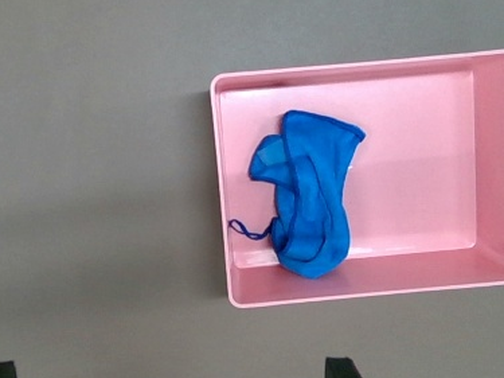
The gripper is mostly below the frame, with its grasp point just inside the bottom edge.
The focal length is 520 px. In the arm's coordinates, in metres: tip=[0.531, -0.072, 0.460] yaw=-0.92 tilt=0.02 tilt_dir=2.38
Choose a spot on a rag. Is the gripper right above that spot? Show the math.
Rag: pixel (308, 190)
Going straight down, the gripper lands at: (201, 183)
Offset right in the picture ~ 0.121 m
Offset up in the picture ~ -0.006 m
Picture right, in the arm's axes = (cos(yaw), sin(yaw)) = (cos(-0.92), sin(-0.92)) = (0.606, -0.796)
Picture up, in the arm's axes = (-sin(yaw), cos(yaw)) = (0.796, 0.606)
Move = offset right * picture right + offset up * picture up = 0.121 * (0.606, -0.796) + (-0.006) * (0.796, 0.606) = (0.069, -0.100) m
Goal = tip + move = (0.531, -0.072) + (0.069, -0.100) = (0.600, -0.172) m
Length of the move = sqrt(0.069**2 + (-0.100)**2) = 0.121 m
Lined up (within 0.02 m)? 0.121 >= 0.02, so no
